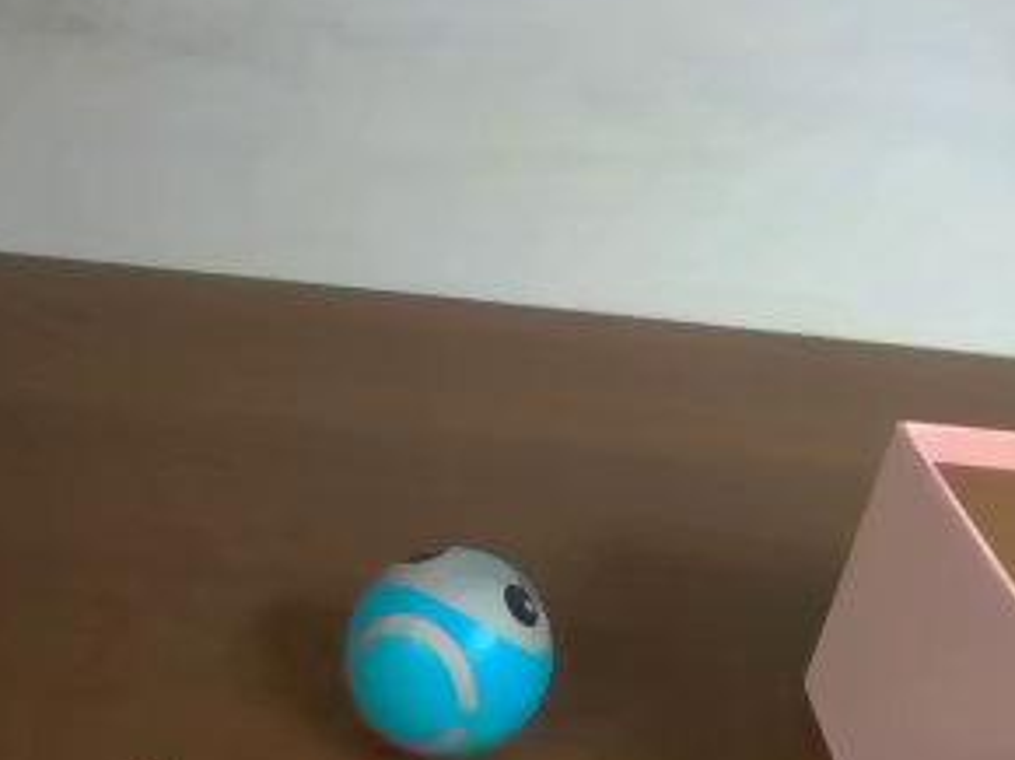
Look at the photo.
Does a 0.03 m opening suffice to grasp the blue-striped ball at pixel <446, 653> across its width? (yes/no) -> no
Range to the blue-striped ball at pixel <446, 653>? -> About 29.8 cm from the camera.
